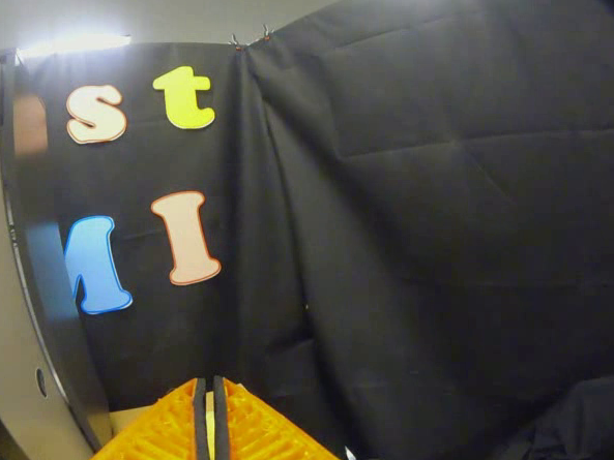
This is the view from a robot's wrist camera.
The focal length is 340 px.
(1) Is the spot at (x=70, y=62) further away from the camera than the spot at (x=20, y=84)?
Solution: Yes.
(2) Is the spot at (x=283, y=165) further away from the camera than the spot at (x=463, y=103)?
Solution: Yes.
(3) How far back from the lens is the spot at (x=305, y=315)?
Solution: 14 inches or so.
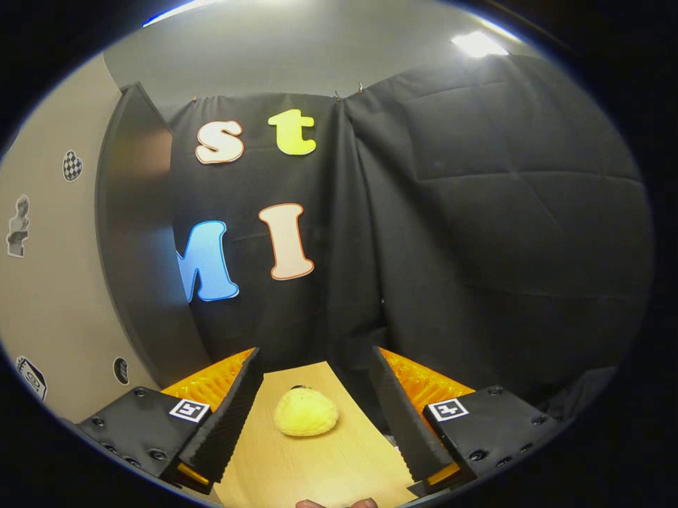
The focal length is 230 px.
(4) Is the spot at (x=511, y=267) further away from the camera than the spot at (x=280, y=162)?
Solution: No.
(5) How far back from the lens is the spot at (x=400, y=206)?
Solution: 10 inches or so.
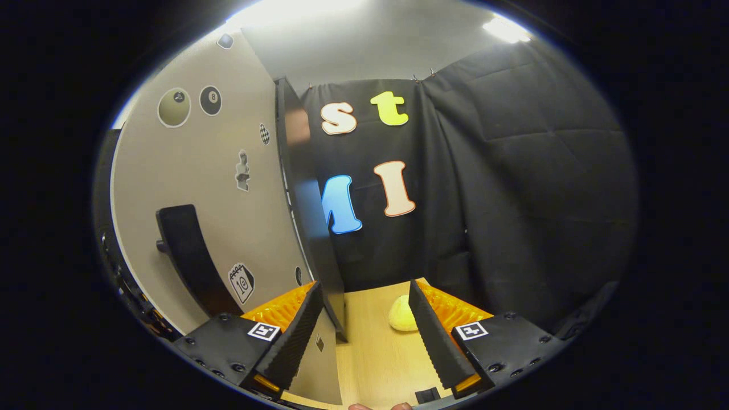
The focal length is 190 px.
(6) Is the spot at (x=314, y=149) further away from the camera than the spot at (x=502, y=117)?
Solution: Yes.
(7) How far back from the lens is the spot at (x=420, y=141)?
Solution: 12 inches or so.
